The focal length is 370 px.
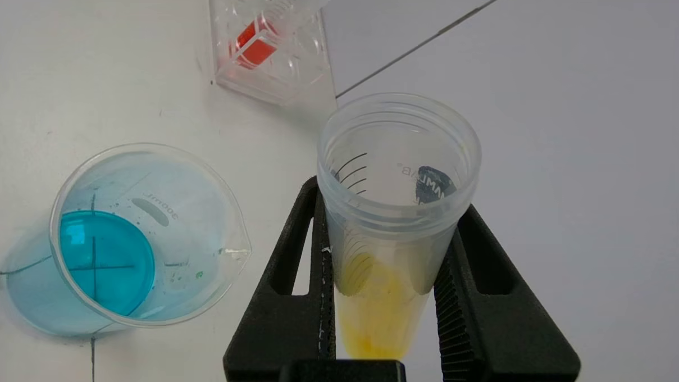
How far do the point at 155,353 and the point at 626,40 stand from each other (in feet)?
1.31

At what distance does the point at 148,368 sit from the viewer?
0.23 m

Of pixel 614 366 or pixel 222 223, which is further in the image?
pixel 614 366

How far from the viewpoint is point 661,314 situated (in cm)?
24.5

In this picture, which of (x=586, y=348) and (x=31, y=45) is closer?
(x=31, y=45)

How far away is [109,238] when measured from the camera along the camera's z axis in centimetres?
23.3

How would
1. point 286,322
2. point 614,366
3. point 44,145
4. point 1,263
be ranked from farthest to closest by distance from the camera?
point 614,366 → point 44,145 → point 1,263 → point 286,322

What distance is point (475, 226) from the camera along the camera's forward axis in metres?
0.10

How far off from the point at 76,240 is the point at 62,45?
5.27 inches

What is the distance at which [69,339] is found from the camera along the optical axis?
0.666 feet

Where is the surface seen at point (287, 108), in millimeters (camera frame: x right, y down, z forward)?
(-57, -92, 411)

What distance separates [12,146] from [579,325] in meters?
0.40

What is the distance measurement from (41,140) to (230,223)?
0.442 feet

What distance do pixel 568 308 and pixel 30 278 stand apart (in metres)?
0.35

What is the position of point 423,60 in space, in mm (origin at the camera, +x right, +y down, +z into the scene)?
(91, -140, 393)

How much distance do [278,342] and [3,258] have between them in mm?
205

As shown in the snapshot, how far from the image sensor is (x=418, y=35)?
0.40 m

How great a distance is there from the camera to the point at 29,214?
20.8 cm

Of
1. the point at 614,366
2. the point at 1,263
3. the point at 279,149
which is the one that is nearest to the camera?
the point at 1,263

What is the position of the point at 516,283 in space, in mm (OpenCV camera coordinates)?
(40, 21, 82)

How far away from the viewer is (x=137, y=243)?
244 millimetres

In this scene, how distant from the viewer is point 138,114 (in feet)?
0.90
